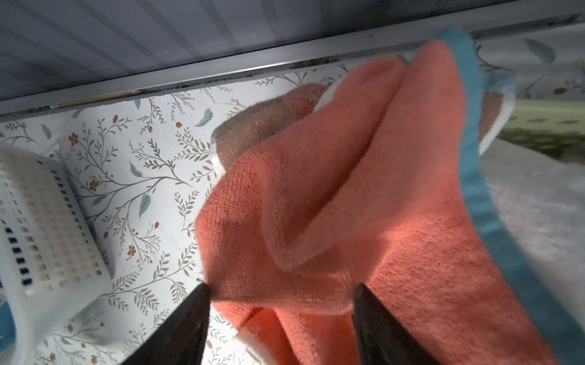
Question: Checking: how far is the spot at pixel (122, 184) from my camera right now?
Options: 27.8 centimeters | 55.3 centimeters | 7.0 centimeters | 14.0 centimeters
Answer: 27.8 centimeters

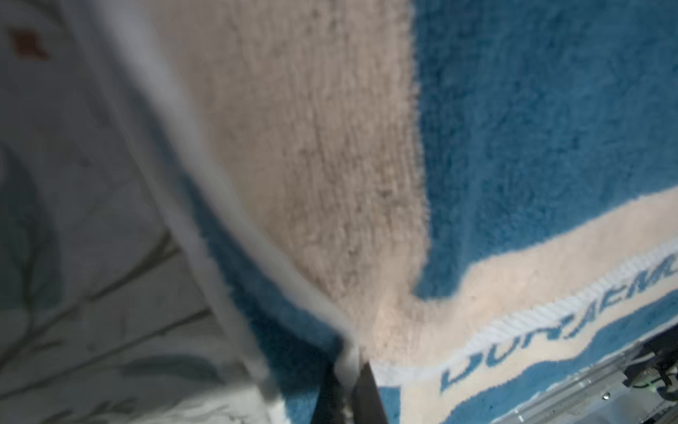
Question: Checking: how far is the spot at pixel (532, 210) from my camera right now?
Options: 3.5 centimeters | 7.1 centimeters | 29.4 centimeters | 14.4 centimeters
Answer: 7.1 centimeters

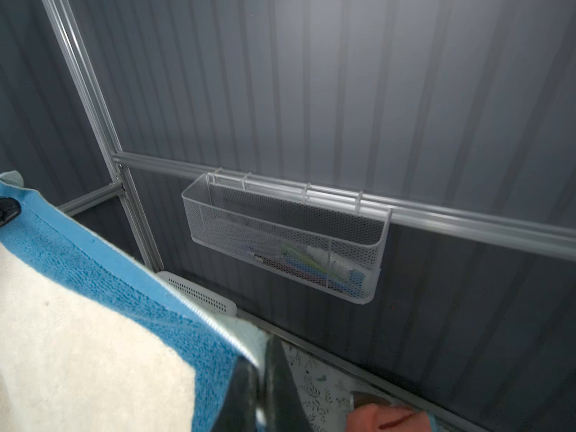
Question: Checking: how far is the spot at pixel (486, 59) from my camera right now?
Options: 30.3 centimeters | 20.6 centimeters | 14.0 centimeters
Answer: 30.3 centimeters

